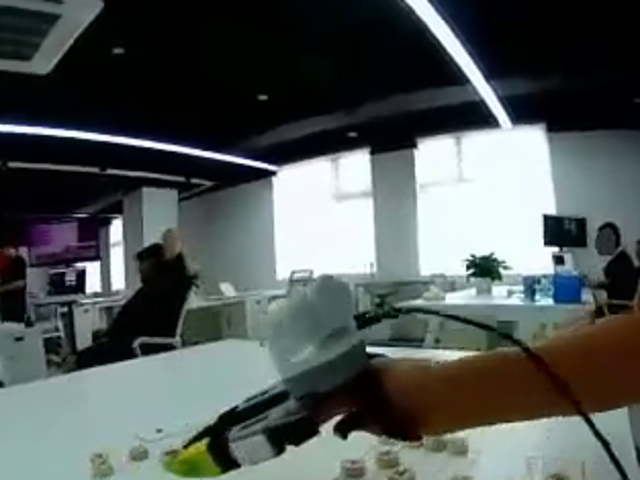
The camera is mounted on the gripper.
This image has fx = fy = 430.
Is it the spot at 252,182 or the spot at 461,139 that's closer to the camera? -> spot at 461,139
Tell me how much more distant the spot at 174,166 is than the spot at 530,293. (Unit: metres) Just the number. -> 3.72
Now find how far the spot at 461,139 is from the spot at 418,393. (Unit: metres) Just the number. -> 5.13
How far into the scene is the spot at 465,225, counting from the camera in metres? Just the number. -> 4.85
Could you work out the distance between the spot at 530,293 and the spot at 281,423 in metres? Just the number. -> 2.42
